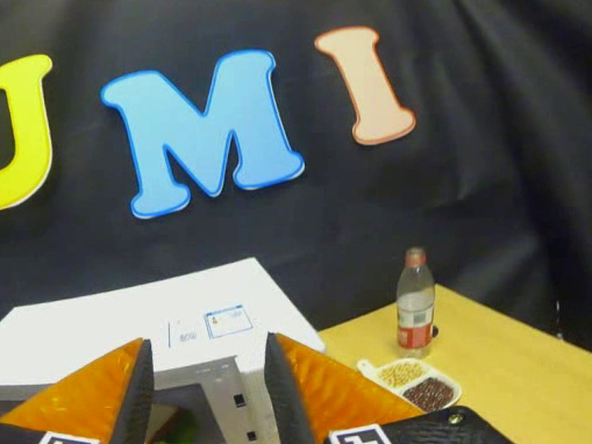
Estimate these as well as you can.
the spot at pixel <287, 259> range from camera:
76.0 cm
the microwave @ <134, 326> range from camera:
39.4 cm
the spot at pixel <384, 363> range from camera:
58.5 cm
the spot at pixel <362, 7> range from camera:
75.8 cm
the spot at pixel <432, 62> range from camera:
82.8 cm
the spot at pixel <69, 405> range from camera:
8.3 cm
